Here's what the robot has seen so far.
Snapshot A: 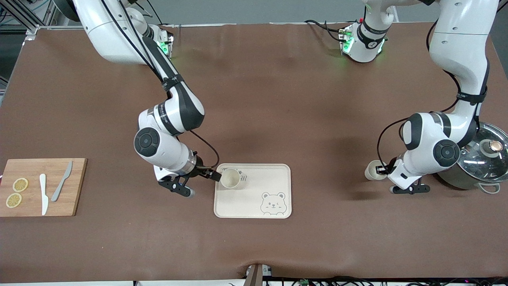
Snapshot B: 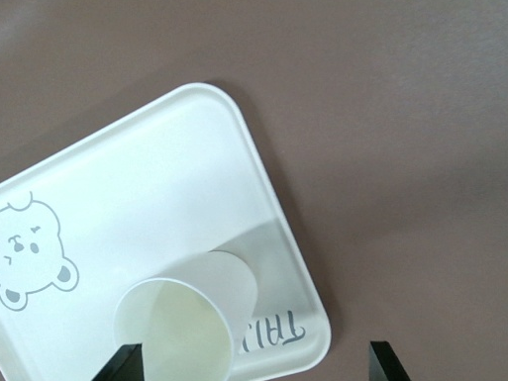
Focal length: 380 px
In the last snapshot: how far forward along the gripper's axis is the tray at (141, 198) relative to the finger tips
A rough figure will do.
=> Approximately 14 centimetres.
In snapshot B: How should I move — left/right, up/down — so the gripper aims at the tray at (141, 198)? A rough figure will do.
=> 9 centimetres to the left, then 5 centimetres up.
